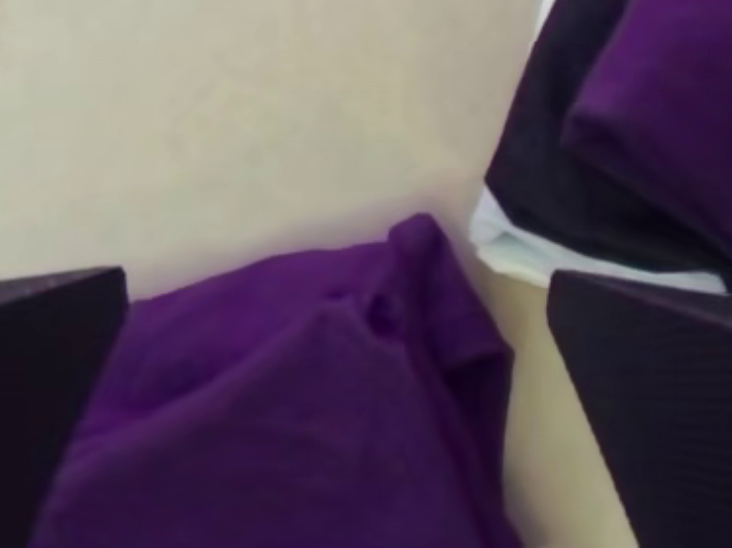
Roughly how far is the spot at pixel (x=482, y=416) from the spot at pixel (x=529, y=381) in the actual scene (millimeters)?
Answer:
Around 29 mm
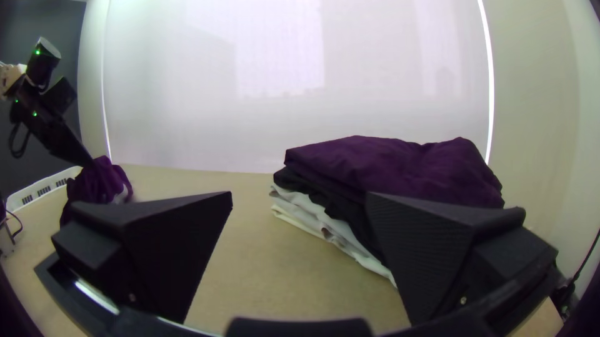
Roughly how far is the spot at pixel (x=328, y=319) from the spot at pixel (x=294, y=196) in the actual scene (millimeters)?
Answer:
Around 202 mm
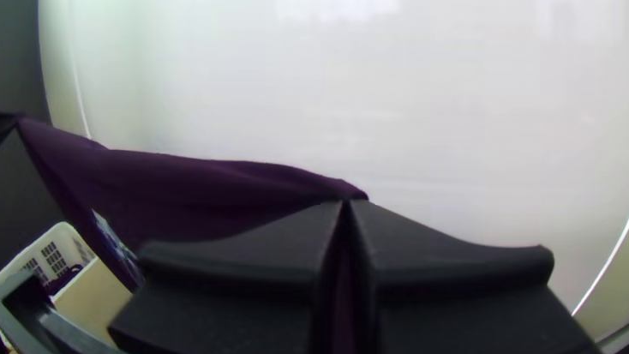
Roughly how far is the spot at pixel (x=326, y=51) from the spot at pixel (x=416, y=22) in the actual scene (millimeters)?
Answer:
Around 176 mm
